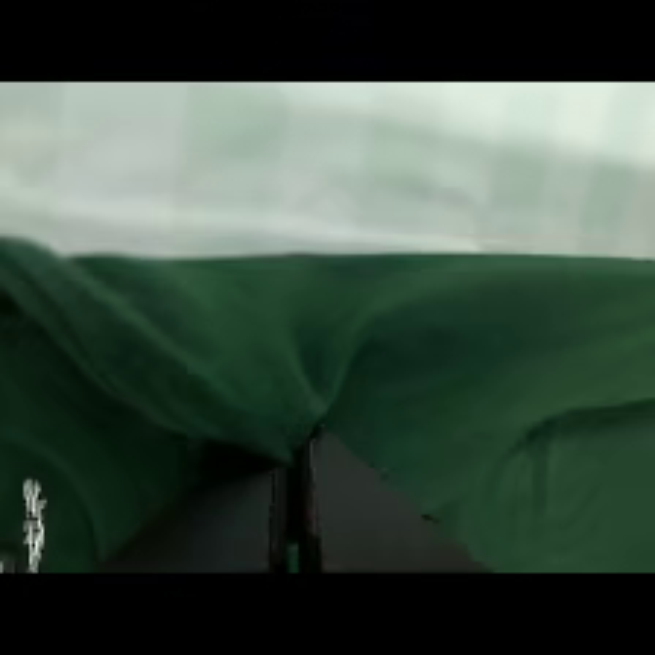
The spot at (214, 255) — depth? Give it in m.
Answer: ~0.246 metres.
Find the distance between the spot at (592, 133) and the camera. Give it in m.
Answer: ~0.350 metres.
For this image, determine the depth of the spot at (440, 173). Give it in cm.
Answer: ~30.0 centimetres.
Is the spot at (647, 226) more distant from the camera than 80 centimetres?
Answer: No.
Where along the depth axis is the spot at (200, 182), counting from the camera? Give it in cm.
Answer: ~23.9 centimetres.
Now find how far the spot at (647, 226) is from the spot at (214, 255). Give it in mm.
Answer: ~276 millimetres.
